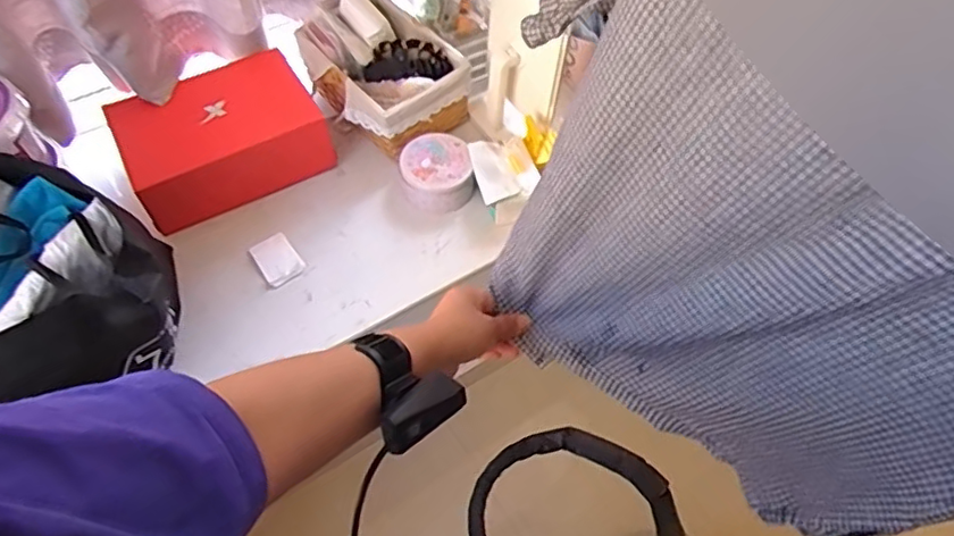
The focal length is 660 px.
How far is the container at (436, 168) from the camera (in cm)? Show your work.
Endpoints: (438, 132), (438, 213)
Real size ≈ 14.3 cm
Size in the image = 213 - 132 = 81 px
Distance from the camera = focal length * real size / size in the image = 660 * 14.3 / 81 = 116.5 cm
